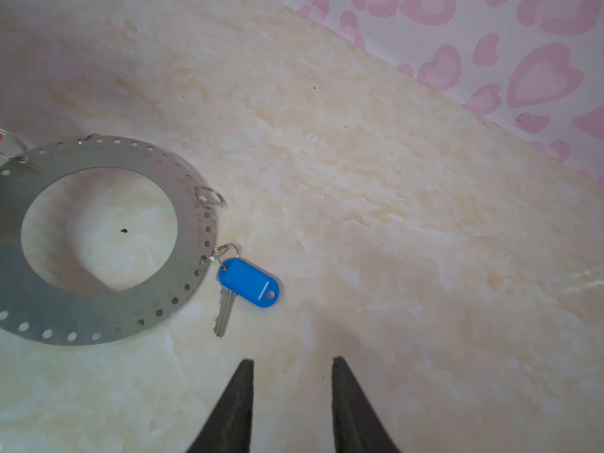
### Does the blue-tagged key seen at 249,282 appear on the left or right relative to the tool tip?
The blue-tagged key seen at 249,282? left.

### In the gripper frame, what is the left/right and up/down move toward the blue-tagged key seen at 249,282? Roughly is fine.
It's 3 cm to the left and 3 cm down.

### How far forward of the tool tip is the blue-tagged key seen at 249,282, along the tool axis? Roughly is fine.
Roughly 9 cm.

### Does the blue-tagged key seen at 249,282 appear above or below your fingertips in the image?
The blue-tagged key seen at 249,282 appears above the fingertips in the image.

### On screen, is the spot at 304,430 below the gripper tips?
Yes.

